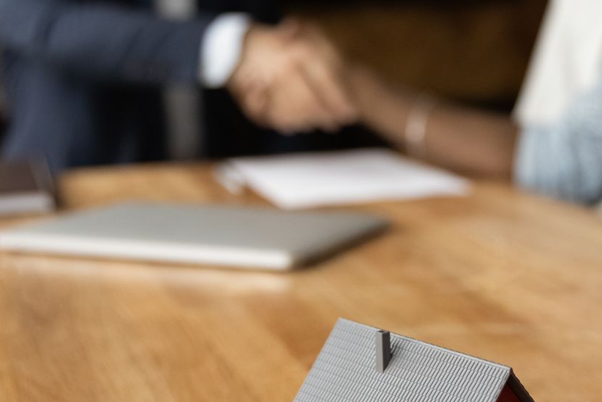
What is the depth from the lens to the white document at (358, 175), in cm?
163.3
